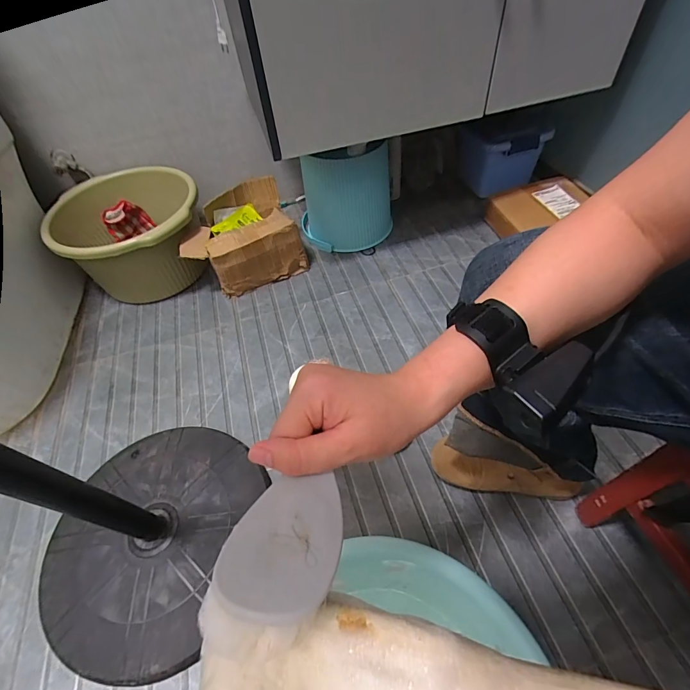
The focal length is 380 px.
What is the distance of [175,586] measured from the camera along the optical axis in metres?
0.570

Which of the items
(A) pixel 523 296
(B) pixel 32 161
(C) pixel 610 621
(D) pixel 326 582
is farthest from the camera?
(B) pixel 32 161

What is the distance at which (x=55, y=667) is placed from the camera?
0.545m

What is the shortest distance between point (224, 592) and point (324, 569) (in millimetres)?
40

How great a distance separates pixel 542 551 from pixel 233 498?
0.510 meters

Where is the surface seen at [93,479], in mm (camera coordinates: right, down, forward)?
(-464, 248, 694)

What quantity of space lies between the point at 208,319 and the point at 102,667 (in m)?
0.680

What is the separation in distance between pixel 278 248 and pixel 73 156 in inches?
23.84

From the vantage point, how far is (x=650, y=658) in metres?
0.496

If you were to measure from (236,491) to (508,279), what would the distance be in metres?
0.578

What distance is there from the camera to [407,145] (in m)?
1.066

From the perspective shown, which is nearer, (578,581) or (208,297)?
(578,581)

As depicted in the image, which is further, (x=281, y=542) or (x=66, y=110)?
(x=66, y=110)

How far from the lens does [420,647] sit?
154 mm

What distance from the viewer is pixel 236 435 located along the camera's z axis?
2.455 ft

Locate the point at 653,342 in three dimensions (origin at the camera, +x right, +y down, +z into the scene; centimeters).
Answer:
(26.3, -0.2, 32.1)

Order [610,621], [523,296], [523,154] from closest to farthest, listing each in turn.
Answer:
[523,296], [610,621], [523,154]

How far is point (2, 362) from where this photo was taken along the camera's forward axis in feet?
2.622

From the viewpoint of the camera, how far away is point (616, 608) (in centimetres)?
53.7

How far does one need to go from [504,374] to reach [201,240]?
2.755 ft

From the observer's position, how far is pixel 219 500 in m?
0.642

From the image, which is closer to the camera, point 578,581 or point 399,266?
point 578,581

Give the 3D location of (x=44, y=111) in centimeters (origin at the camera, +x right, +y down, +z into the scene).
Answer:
(-73.2, -56.8, 91.6)
